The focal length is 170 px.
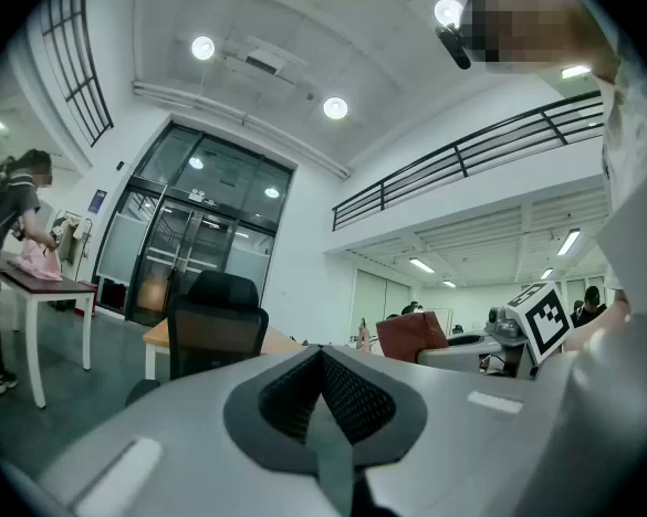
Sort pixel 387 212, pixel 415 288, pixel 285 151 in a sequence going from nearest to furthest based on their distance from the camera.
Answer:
pixel 387 212, pixel 285 151, pixel 415 288

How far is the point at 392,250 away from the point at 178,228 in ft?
15.156

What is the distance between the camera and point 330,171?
15.033ft

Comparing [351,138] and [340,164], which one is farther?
[340,164]

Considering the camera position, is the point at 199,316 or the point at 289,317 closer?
the point at 199,316

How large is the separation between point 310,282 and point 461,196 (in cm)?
315.6

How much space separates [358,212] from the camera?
11.916 feet

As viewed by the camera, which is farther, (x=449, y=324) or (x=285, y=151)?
(x=449, y=324)

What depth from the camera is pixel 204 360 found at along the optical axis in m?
0.586

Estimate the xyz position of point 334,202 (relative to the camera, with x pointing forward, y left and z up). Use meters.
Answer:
(4.502, -0.307, 1.547)

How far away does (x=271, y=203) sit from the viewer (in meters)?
3.872

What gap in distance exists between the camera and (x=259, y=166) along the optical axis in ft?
12.458

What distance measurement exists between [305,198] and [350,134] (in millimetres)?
1949

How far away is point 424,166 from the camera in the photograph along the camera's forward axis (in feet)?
7.868

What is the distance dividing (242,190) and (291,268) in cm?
214.0

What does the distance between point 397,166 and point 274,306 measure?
3.770 m

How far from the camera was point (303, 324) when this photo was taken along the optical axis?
3.453 metres

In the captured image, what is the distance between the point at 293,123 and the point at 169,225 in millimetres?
3616

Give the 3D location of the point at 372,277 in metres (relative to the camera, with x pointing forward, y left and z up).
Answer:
(5.000, -1.493, -0.589)

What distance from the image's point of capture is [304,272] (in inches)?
145.41

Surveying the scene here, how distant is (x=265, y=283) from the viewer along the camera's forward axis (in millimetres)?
3288

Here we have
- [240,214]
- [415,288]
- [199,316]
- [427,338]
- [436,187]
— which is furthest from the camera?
[415,288]

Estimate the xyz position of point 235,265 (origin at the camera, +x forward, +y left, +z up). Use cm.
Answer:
(315.8, 179.7, -13.8)
